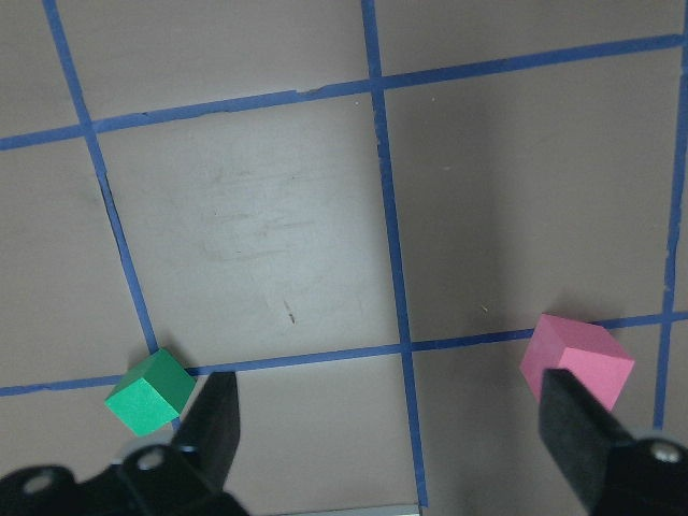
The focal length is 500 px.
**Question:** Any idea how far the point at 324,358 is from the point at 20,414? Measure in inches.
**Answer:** Straight line: 12.5 inches.

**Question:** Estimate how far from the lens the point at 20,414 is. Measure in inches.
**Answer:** 20.0 inches or so.

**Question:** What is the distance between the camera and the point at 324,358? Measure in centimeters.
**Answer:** Depth: 47.8 centimeters.

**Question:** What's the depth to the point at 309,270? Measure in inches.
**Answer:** The depth is 17.6 inches.

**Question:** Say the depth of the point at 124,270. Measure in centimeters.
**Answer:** About 45.2 centimeters.

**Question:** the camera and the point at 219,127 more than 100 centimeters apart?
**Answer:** no

